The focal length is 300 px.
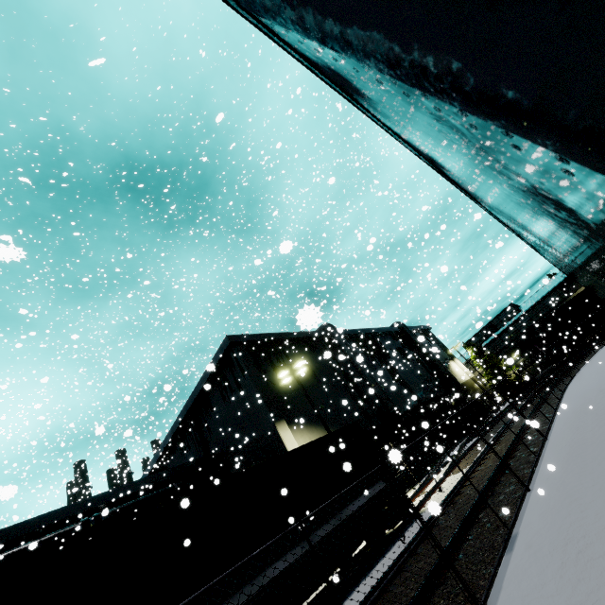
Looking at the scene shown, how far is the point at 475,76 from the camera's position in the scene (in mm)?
541

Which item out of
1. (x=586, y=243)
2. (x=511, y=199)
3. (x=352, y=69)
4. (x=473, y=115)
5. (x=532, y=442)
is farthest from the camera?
(x=532, y=442)

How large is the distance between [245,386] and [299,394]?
14.6ft

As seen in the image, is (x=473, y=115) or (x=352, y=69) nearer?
(x=473, y=115)

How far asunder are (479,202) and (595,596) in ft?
16.5

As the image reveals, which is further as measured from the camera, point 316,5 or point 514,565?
point 514,565

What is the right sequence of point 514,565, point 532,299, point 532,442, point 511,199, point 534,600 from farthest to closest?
1. point 532,299
2. point 532,442
3. point 514,565
4. point 534,600
5. point 511,199

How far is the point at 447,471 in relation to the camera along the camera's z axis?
1552 cm

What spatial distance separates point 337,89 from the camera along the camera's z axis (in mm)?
1746

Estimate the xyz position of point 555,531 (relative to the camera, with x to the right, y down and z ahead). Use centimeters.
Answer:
(410, 372, 490)

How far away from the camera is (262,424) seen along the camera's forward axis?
22.4m

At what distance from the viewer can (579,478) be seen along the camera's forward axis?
19.8 ft

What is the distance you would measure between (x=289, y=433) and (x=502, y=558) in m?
16.9

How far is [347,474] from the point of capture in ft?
37.4

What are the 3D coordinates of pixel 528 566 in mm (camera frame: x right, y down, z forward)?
(3391, 3958, 4531)

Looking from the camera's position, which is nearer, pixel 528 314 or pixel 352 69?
pixel 352 69

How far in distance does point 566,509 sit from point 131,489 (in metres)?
25.5

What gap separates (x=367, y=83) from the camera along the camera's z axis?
109cm

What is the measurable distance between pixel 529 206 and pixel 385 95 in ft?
2.75

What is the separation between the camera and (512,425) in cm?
1639

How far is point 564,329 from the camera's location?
3092 centimetres

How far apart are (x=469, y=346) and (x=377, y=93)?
181ft

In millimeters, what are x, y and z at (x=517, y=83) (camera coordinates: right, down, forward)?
(348, -354, 489)
